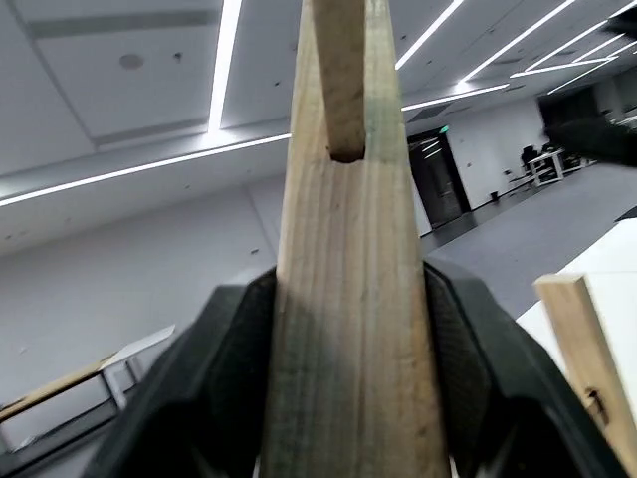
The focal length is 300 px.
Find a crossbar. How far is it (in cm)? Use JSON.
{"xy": [338, 71], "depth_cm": 7.7}
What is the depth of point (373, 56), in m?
0.122
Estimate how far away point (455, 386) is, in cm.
6.5
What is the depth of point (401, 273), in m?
0.078
